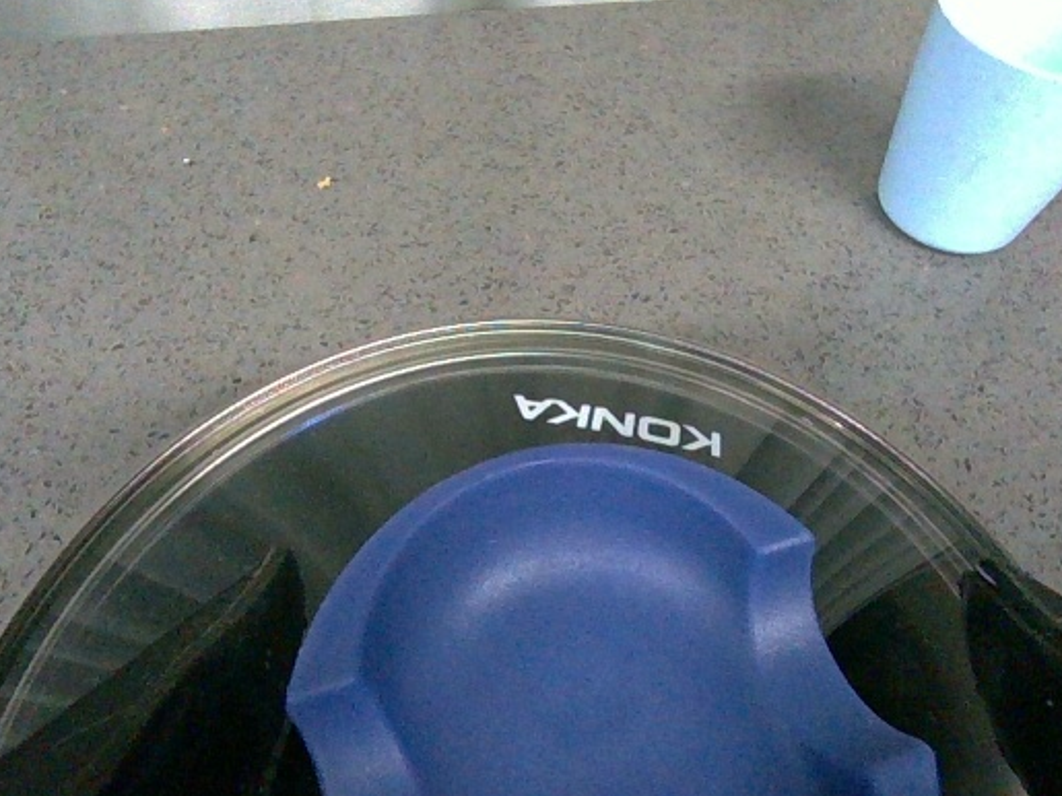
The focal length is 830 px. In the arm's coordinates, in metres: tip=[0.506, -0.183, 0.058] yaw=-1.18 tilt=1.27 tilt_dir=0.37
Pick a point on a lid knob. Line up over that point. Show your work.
Lid knob: pixel (603, 687)
Spot straight below the gripper: (620, 583)
Gap right in the image ≈ -0.004 m
Gap up in the image ≈ -0.018 m
Image right, in the arm's axes = (cos(yaw), sin(yaw)) = (cos(-1.18), sin(-1.18)) = (0.381, -0.925)
Image up, in the arm's axes = (-sin(yaw), cos(yaw)) = (0.925, 0.381)
Move = gap right * image right + gap up * image up = -0.004 * (0.381, -0.925) + (-0.018) * (0.925, 0.381) = (-0.018, -0.003) m
New position = tip + move = (0.506, -0.183) + (-0.018, -0.003) = (0.488, -0.186) m
Distance to move = sqrt((-0.018)^2 + (-0.003)^2) = 0.018 m
Lined up before moving (within 0.02 m)? 0.018 < 0.02, so yes
